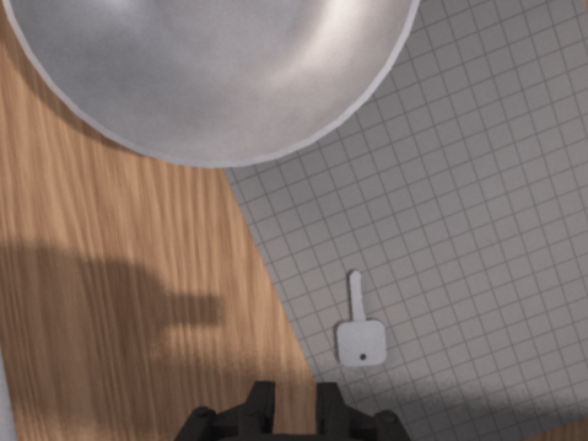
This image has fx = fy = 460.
**Question:** please estimate depth for the key seen at [360, 333]
Reply in plain English.
**Answer:** 26.2 cm or so.

**Question:** How far does the bowl seen at [211, 30] sit from point [66, 144]? Reply in plain English.
**Answer:** Roughly 10.0 cm.

**Question:** Tell me if the bowl seen at [211, 30] is nearer to the camera than 30 cm.
**Answer:** Yes.

**Question:** What's the z-distance of point [48, 154] from the camera? Reply in plain English.
**Answer:** It's 25.6 cm away.

**Question:** Work out how far point [66, 144] is from the camera's viewpoint. Reply in plain English.
**Answer:** It's 25.5 cm away.

**Question:** Let me know the depth of point [454, 262]. Reply in plain English.
**Answer:** 25.6 cm.

**Question:** Is point [104, 307] nearer than 70 cm to the camera or not?
**Answer:** Yes.

**Question:** In the actual world, the key seen at [360, 333] is how far from point [454, 262]? Reply in plain English.
**Answer:** About 6.7 cm.

